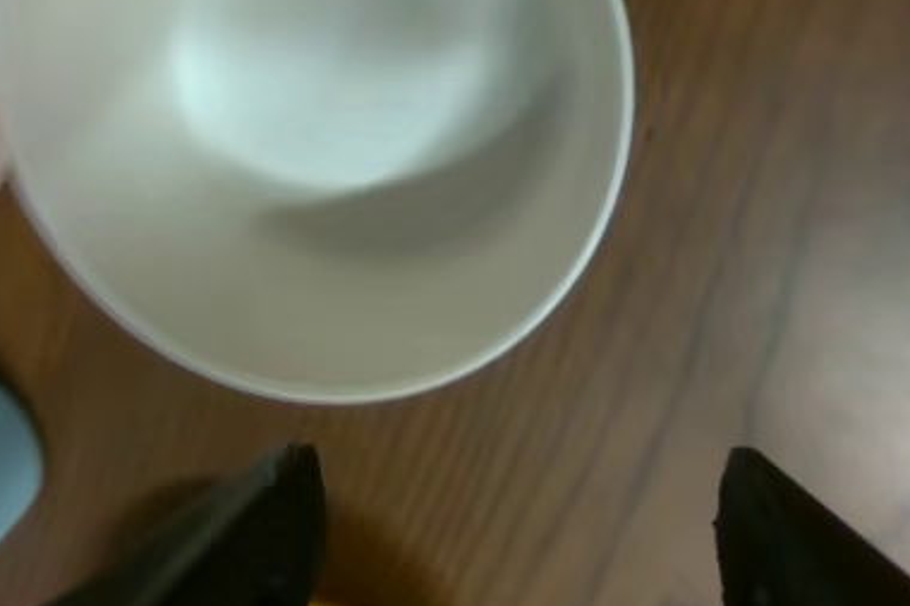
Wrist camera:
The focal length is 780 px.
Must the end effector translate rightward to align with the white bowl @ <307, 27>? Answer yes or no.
No.
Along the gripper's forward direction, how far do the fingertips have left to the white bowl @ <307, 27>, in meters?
0.108
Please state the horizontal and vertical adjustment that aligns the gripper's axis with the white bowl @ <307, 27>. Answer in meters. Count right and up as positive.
[-0.047, 0.038]
